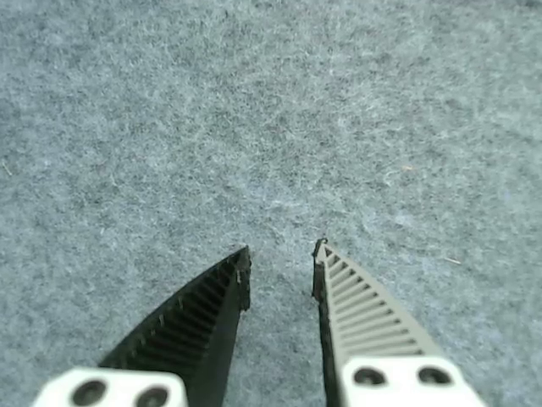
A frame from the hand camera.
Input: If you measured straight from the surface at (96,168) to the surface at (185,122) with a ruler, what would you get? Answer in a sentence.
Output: As the crow flies, the surface at (96,168) to the surface at (185,122) is 3.8 cm.
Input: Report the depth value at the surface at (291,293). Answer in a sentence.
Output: The distance from the camera to the surface at (291,293) is 14.1 cm.
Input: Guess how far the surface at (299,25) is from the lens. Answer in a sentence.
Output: The surface at (299,25) lies at roughly 13.8 cm from the camera.
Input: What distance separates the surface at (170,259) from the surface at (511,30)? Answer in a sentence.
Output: The straight-line distance between the surface at (170,259) and the surface at (511,30) is 14.6 cm.
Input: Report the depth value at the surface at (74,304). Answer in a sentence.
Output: The camera's distance to the surface at (74,304) comes out to 14.9 cm.
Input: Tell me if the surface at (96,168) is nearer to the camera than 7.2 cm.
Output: No.
